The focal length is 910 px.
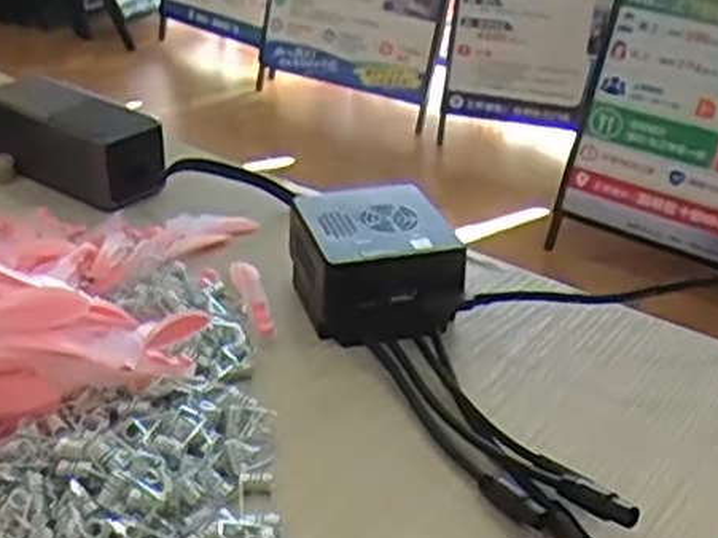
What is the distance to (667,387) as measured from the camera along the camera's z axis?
1.419ft

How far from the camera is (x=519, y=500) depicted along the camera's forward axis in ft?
1.162

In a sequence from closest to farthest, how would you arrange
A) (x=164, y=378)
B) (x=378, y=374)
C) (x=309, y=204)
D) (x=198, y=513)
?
(x=198, y=513) < (x=164, y=378) < (x=378, y=374) < (x=309, y=204)

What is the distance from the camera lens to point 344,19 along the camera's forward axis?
2718 mm

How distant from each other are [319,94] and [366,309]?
242.6 centimetres

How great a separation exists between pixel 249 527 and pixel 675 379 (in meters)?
0.221

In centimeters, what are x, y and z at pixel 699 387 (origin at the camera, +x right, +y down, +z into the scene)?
(16.2, 5.7, 43.5)

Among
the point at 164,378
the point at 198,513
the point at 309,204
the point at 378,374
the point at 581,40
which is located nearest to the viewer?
the point at 198,513

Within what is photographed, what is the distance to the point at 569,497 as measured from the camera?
35.0 centimetres

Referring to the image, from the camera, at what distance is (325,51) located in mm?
2787

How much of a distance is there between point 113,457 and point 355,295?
0.480 feet

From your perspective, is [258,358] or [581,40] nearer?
[258,358]

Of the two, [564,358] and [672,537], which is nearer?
[672,537]

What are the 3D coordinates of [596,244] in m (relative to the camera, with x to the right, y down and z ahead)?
(0.510, -0.053, 1.968)

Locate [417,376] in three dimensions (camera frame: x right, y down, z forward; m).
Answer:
(0.028, 0.051, 0.428)

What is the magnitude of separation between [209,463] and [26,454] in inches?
2.82

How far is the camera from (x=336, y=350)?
45.2 centimetres

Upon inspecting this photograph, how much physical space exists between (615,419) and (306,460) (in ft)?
0.471

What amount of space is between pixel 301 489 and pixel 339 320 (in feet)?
0.342

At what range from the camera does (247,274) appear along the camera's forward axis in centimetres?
49.8

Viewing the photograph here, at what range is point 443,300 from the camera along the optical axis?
17.78 inches

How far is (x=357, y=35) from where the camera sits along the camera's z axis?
271.6cm

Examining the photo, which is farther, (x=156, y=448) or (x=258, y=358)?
(x=258, y=358)
